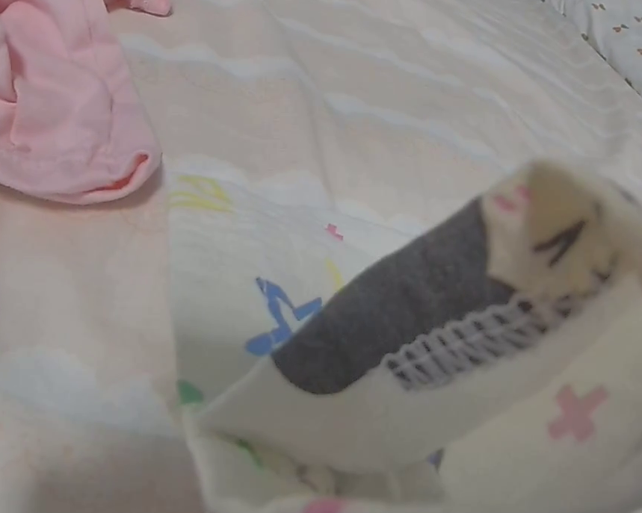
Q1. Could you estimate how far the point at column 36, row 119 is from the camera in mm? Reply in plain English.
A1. The camera is 107 mm from the point at column 36, row 119.

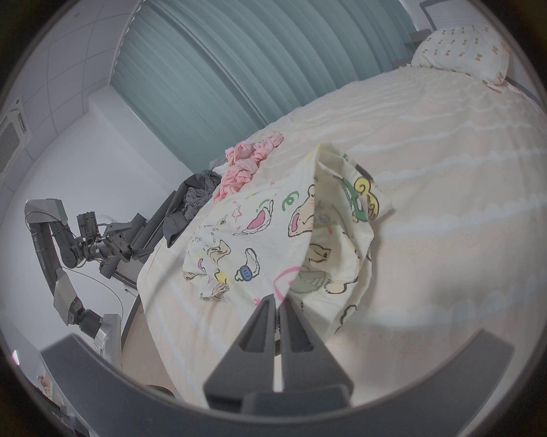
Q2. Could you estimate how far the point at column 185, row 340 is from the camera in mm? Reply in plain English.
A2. The camera is 164 mm from the point at column 185, row 340.

